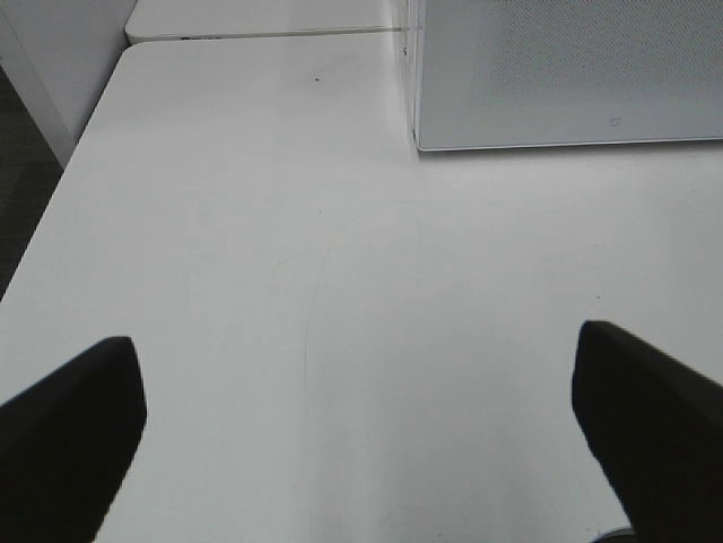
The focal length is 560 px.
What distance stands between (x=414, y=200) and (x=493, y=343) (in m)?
0.159

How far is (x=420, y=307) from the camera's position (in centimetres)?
43.6

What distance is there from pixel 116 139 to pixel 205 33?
0.219 metres

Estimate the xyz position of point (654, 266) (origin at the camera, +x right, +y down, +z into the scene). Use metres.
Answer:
(0.236, 0.016, 0.450)

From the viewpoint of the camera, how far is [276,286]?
0.454 metres

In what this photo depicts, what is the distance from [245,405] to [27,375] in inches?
6.53

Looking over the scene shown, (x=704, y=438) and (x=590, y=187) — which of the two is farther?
(x=590, y=187)

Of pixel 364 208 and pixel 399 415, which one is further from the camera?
pixel 364 208

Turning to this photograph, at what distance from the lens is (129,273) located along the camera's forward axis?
0.471 metres

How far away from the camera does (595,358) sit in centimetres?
11.2

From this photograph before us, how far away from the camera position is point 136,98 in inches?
25.17

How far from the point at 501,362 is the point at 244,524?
200mm

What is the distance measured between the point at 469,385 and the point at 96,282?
12.26 inches

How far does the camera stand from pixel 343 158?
0.556m

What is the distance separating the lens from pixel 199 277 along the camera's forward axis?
465 mm

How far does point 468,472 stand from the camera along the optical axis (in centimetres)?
35.3

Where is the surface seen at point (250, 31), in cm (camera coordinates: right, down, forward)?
(-14.1, -27.9, 72.6)

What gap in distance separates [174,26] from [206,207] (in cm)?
35.0

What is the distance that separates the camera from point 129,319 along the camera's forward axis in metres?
0.439

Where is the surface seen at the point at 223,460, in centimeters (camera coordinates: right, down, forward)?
(-8.8, 13.9, 36.4)

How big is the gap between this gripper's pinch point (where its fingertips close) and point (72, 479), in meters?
0.055

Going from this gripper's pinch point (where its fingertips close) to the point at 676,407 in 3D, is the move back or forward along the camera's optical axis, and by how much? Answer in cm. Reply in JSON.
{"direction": "back", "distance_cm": 3.3}

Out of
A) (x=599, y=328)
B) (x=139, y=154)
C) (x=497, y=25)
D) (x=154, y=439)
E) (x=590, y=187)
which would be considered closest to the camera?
(x=599, y=328)

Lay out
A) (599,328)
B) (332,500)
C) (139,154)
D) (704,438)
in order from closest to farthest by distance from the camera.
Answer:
(704,438)
(599,328)
(332,500)
(139,154)

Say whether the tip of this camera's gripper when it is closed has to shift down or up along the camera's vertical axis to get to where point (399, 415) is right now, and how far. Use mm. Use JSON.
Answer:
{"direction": "down", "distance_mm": 82}

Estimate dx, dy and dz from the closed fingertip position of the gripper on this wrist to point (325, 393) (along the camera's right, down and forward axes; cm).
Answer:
(-2.4, 7.1, 27.1)

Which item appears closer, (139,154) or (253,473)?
(253,473)
